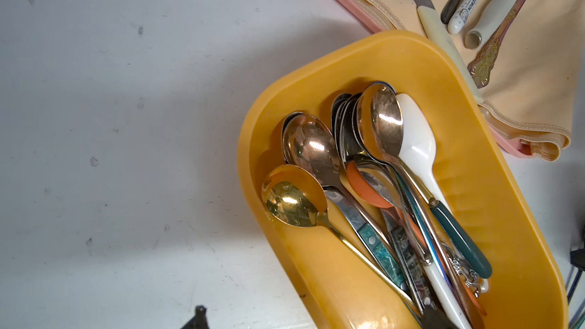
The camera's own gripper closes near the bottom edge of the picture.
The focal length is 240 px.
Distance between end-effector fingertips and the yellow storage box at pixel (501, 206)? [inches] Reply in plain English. I estimate 6.7in.
